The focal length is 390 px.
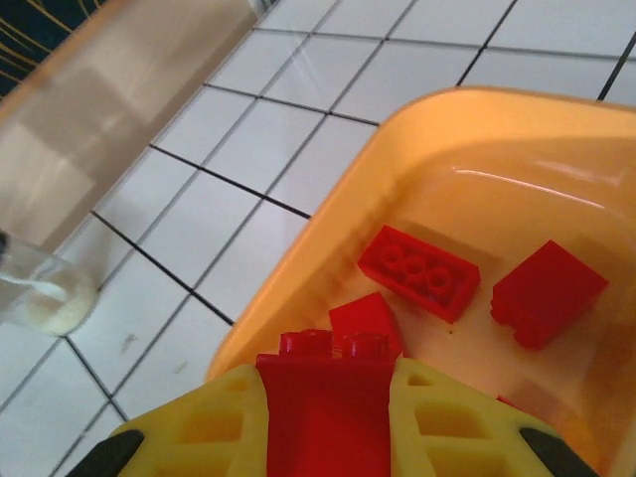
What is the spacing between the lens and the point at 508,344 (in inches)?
8.18

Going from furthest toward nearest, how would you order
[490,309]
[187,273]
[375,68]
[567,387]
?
[375,68], [187,273], [490,309], [567,387]

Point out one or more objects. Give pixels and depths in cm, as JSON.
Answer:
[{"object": "orange tub", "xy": [328, 200], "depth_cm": 22.2}]

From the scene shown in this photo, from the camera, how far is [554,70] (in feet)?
0.94

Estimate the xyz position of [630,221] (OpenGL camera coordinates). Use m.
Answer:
(0.167, 0.012, -0.208)

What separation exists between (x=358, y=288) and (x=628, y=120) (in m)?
0.17

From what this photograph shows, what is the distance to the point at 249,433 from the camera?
62mm

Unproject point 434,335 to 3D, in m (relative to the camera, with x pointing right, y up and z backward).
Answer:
(0.067, -0.053, -0.225)

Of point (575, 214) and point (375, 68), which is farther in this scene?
point (375, 68)

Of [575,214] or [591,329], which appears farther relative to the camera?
[575,214]

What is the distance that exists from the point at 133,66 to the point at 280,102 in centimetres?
22.1

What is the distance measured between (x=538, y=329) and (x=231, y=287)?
0.21 metres

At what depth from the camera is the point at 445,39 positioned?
1.149 feet

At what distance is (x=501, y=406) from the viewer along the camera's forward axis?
0.07m

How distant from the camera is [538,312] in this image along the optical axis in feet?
0.60

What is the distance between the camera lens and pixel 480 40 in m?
0.33

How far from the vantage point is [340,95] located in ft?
1.21

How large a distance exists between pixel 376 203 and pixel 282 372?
7.30 inches
